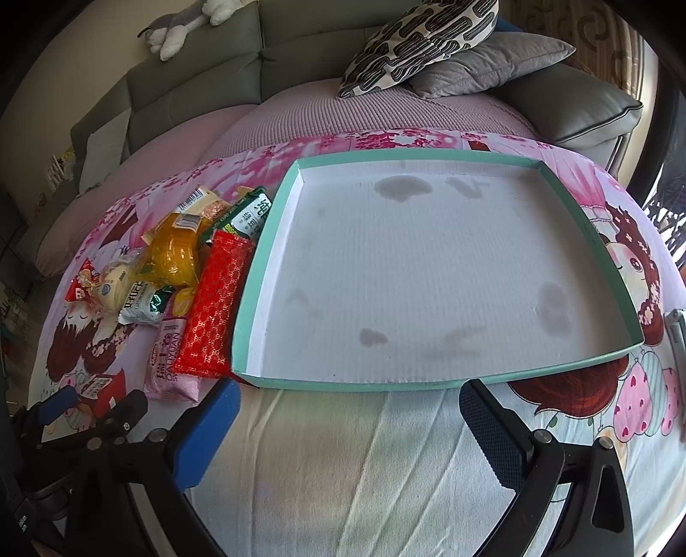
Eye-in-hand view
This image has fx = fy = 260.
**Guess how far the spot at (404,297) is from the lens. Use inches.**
7.0 in

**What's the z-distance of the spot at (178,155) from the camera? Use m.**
0.518 m

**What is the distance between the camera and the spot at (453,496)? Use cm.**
10.7 cm

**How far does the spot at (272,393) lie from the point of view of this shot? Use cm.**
15.8 cm

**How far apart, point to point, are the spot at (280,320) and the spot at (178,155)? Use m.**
0.663 m

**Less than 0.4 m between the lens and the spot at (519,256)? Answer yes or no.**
yes

